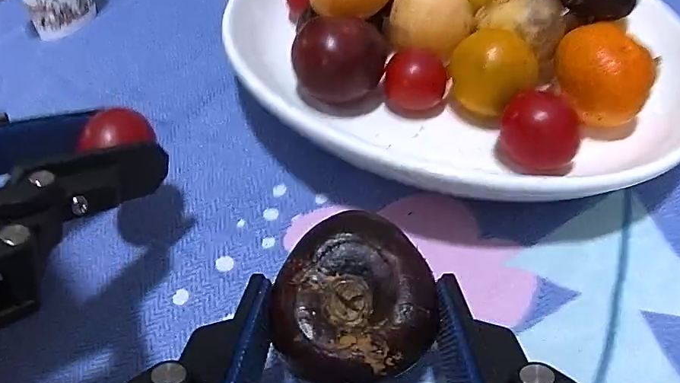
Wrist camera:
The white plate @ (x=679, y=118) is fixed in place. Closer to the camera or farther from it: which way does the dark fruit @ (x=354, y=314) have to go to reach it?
farther
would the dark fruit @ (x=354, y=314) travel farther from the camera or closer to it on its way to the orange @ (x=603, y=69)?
farther
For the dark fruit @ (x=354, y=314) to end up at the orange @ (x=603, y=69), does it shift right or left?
right
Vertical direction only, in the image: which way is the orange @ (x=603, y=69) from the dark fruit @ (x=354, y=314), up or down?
up
